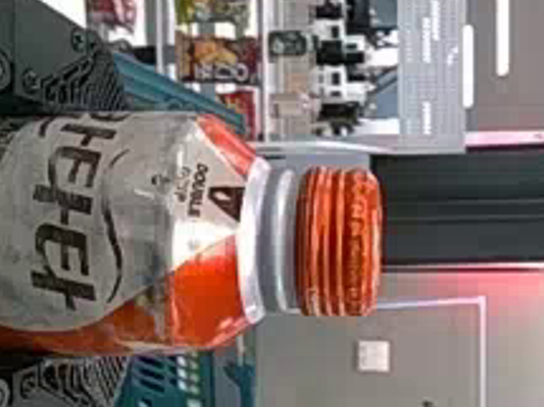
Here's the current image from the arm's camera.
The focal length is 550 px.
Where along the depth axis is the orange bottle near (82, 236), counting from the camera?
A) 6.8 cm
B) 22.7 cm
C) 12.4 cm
C
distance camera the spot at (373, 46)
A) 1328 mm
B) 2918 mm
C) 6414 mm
C
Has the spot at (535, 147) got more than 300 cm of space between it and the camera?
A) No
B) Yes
A
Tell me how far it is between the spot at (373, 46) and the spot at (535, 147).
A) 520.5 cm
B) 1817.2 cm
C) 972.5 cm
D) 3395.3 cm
A
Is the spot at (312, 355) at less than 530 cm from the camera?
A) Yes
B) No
A
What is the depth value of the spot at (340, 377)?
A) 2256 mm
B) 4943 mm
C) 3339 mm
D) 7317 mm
A
